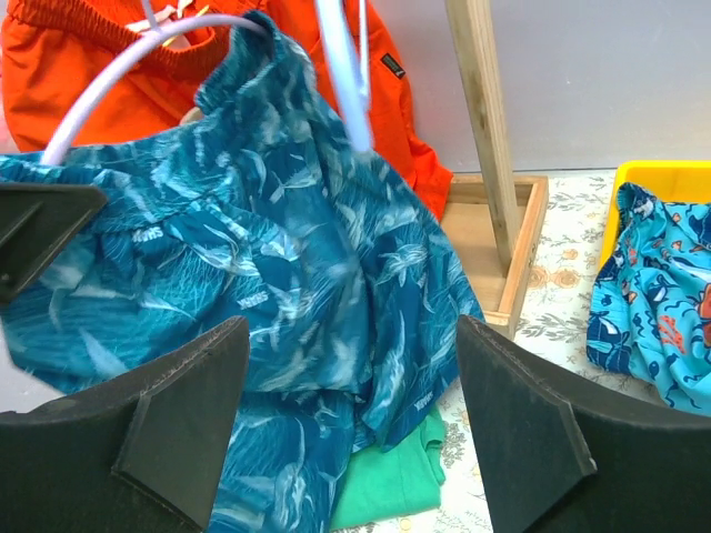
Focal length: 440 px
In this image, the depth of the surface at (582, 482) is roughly 7 centimetres.
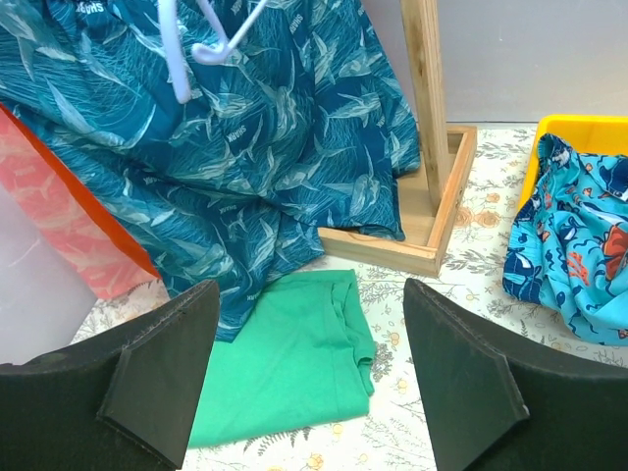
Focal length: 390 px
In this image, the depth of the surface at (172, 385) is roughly 10 centimetres.
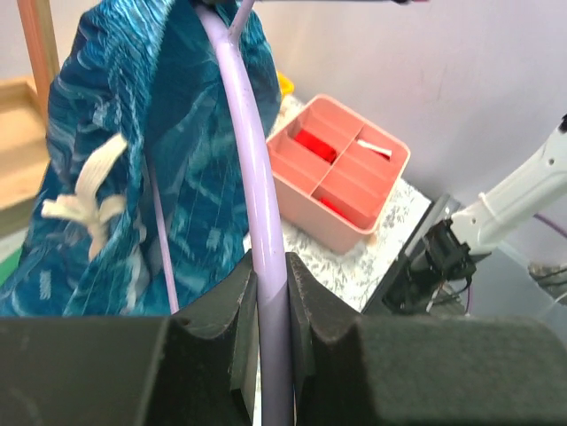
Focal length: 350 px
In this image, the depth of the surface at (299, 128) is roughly 69 centimetres.
